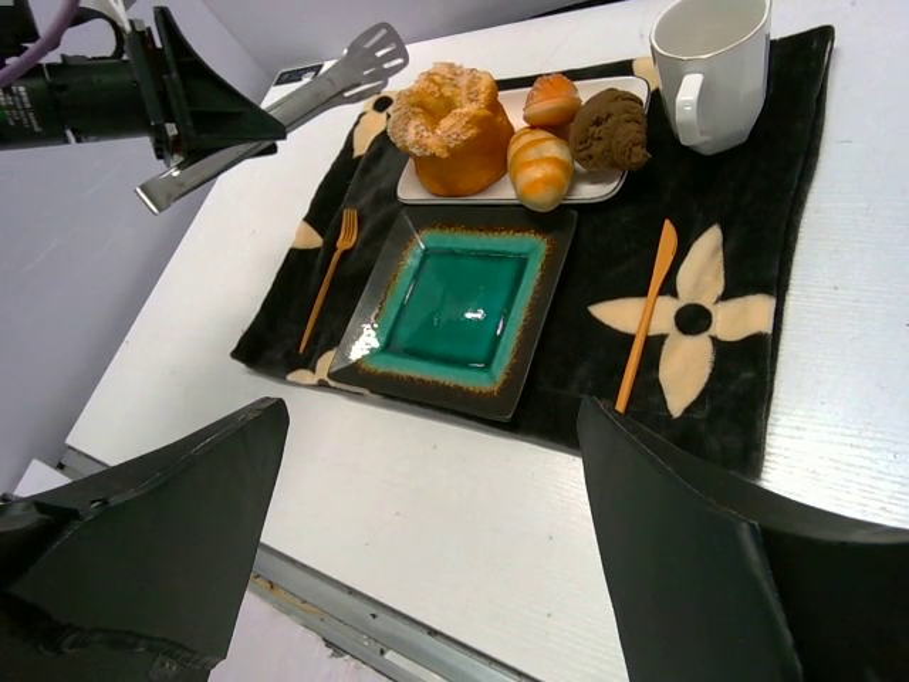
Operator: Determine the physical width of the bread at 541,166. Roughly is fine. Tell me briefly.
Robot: The bread at 541,166 is approximately 0.06 m in width.
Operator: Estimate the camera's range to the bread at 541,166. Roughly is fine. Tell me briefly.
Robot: In camera coordinates, the bread at 541,166 has a depth of 0.49 m.
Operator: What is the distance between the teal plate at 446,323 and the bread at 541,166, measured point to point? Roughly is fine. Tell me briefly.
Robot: The straight-line distance between the teal plate at 446,323 and the bread at 541,166 is 0.17 m.
